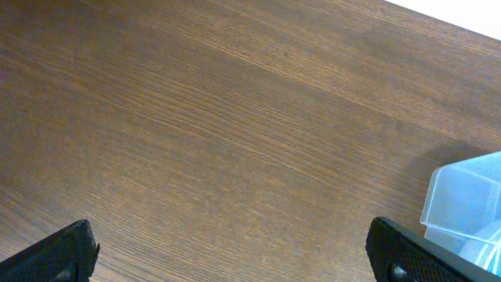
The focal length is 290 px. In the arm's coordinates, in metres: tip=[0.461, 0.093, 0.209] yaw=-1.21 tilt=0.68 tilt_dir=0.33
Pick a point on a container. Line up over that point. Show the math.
Container: pixel (468, 208)
Spot straight below the gripper: (228, 210)
Gap right in the picture ≈ 0.265 m
Gap up in the picture ≈ 0.004 m
Picture right, in the arm's axes = (cos(yaw), sin(yaw)) = (cos(-1.21), sin(-1.21)) = (0.353, -0.936)
Picture up, in the arm's axes = (-sin(yaw), cos(yaw)) = (0.936, 0.353)
Move = gap right * picture right + gap up * picture up = 0.265 * (0.353, -0.936) + 0.004 * (0.936, 0.353) = (0.097, -0.247) m
Goal = tip + move = (0.461, 0.093) + (0.097, -0.247) = (0.558, -0.154) m
Length of the move = sqrt(0.097^2 + (-0.247)^2) = 0.265 m
Lined up to begin with (within 0.02 m)? 0.265 >= 0.02, so no
